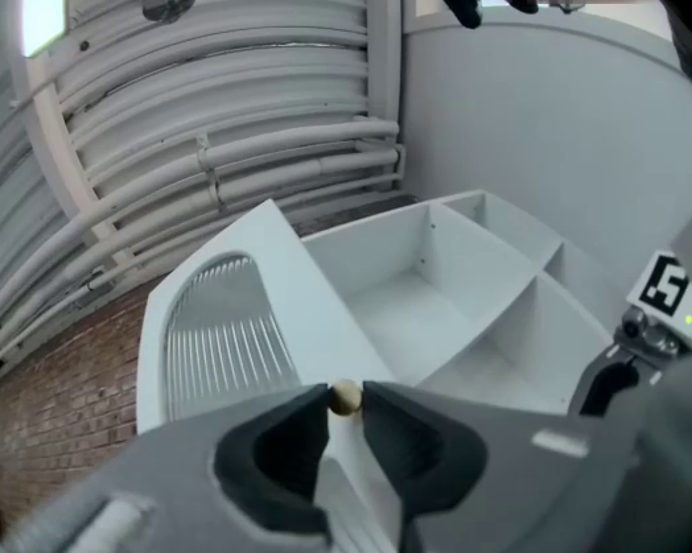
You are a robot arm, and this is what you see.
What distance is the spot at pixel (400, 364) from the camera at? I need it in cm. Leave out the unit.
45.2
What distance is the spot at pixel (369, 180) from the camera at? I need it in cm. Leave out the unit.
112.3
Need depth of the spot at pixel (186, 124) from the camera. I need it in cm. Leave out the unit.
74.9
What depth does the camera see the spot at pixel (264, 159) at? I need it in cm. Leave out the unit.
100.8
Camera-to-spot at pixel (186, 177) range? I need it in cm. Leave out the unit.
65.2
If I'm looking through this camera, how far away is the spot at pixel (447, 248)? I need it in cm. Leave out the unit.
54.3
